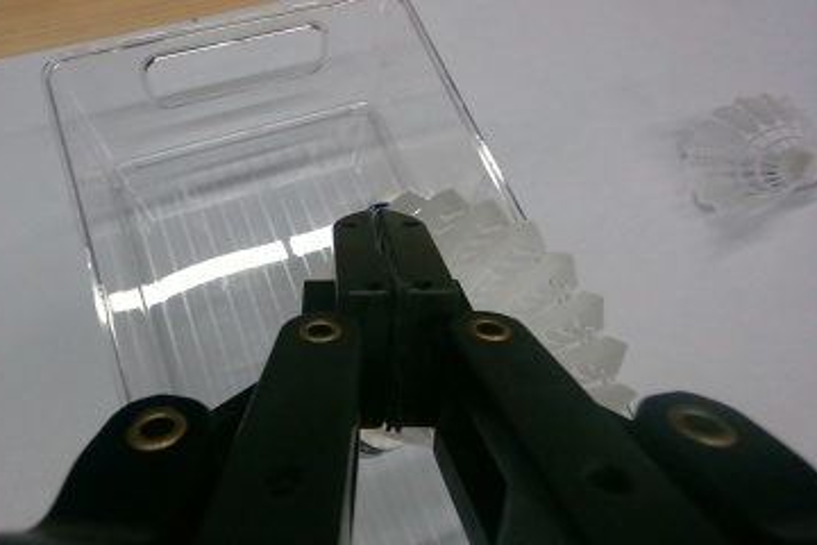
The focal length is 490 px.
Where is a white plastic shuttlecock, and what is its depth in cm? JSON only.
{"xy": [752, 151], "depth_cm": 30.9}
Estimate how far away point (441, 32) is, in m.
0.320
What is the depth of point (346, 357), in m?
0.073
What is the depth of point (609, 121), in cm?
30.9
